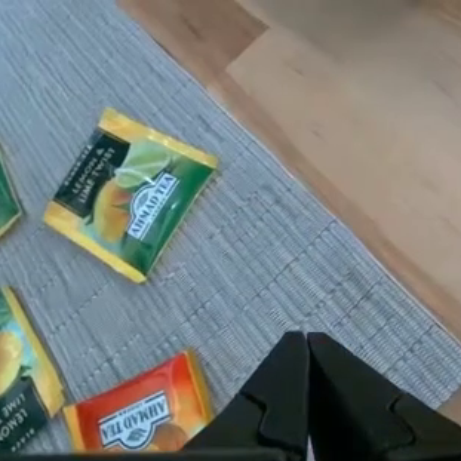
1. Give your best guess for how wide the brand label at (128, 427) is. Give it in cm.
1.6 cm
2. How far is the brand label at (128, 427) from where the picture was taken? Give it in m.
0.184 m
